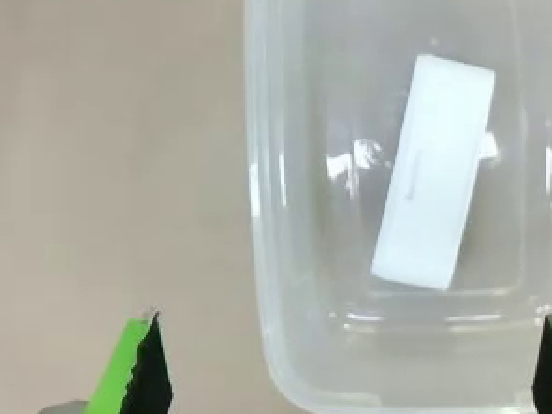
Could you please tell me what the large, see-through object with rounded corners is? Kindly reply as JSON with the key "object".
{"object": "clear plastic container"}
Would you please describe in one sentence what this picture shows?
A white rectangular block lies inside a clear plastic container on a beige surface, with parts of a green and black gripper visible at the bottom edges.
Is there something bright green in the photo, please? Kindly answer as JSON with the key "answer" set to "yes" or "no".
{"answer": "yes"}
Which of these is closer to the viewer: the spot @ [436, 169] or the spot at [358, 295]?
The spot @ [436, 169].
